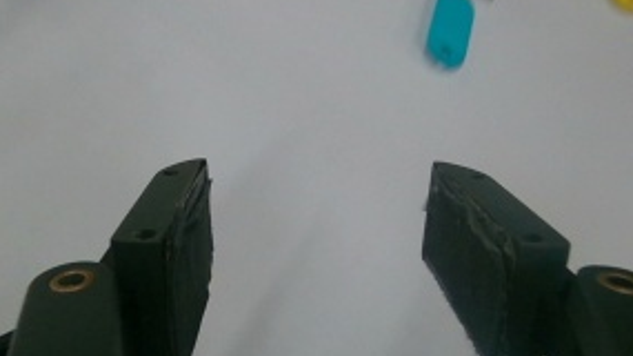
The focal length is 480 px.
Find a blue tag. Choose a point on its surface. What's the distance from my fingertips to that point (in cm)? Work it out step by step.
Where the fingertips would meet: pixel (310, 186), depth ≈ 10.8 cm
Blue tag: pixel (454, 14), depth ≈ 22.3 cm
Forward = object depth - fingertip depth = 22.3 - 10.8 = 11.5 cm
Right of the fingertips ≈ 7.2 cm
Down from the fingertips ≈ -8.5 cm
Straight-line distance = sqrt(forward^2 + right^2 + down^2) = sqrt(11.5^2 + 7.2^2 + (-8.5)^2) = 16.0 cm
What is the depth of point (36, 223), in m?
0.169
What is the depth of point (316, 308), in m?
0.173
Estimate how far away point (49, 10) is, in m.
0.201
